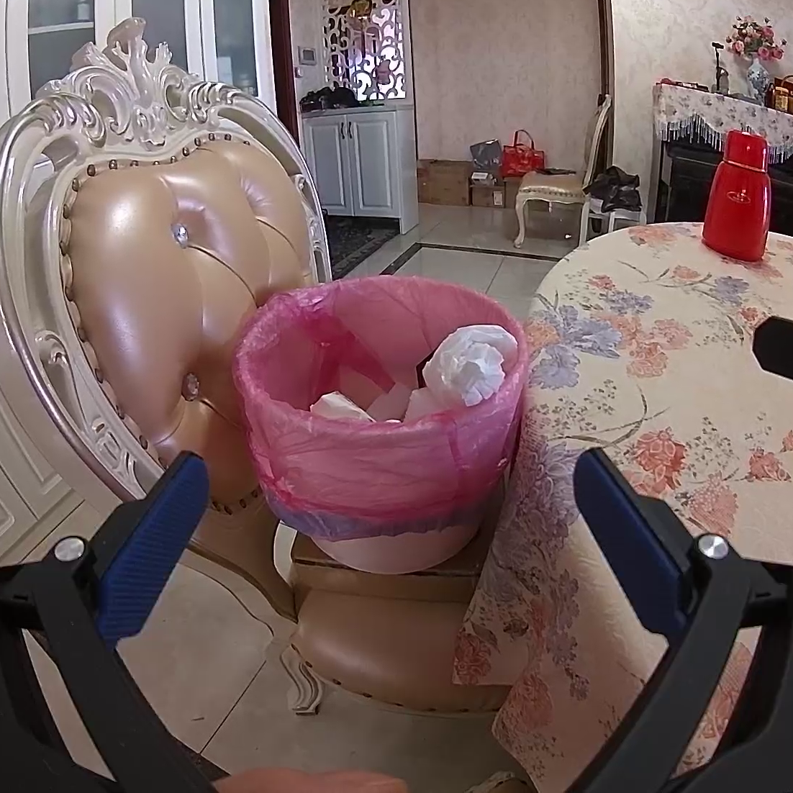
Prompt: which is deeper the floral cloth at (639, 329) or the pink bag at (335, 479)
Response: the floral cloth

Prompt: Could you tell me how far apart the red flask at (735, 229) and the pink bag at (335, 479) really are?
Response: about 0.782 m

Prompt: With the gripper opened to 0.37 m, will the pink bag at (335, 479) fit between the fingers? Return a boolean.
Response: true

